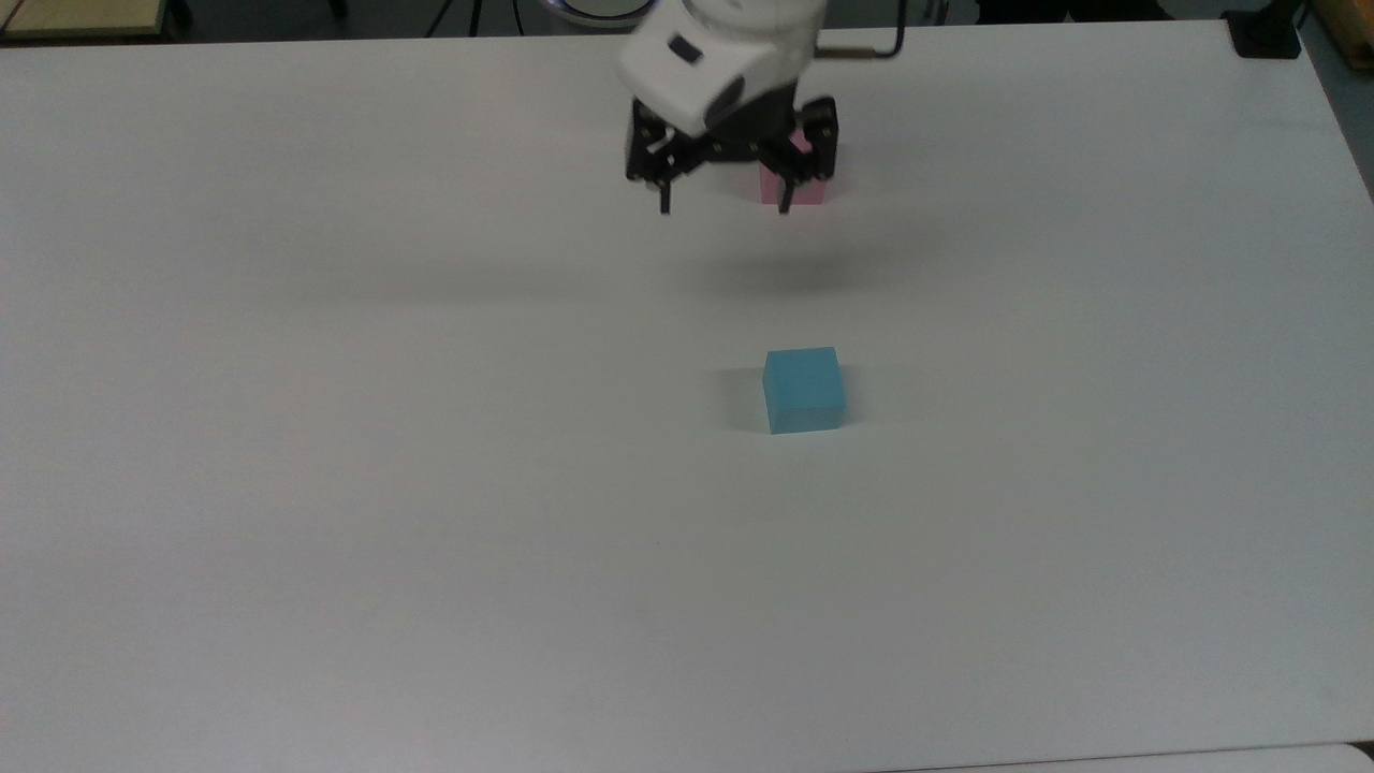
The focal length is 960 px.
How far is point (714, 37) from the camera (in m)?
0.537
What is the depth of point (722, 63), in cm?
53.5
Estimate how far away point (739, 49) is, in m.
0.535
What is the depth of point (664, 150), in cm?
69.5
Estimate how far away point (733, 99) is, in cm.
55.7
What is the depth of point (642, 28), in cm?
54.8
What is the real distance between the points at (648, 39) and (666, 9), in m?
0.021
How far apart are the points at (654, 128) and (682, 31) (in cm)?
11.7
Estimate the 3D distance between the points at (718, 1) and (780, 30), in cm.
3.9
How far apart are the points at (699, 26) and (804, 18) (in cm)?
5.9
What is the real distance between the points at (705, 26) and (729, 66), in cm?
2.8
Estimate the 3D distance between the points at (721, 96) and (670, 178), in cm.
15.6
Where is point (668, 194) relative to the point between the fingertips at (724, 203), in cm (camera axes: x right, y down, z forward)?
-4.3, -0.1, -3.0
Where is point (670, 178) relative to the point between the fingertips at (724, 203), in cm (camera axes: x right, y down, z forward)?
-4.1, -0.9, -4.9
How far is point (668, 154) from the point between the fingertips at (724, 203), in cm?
6.7
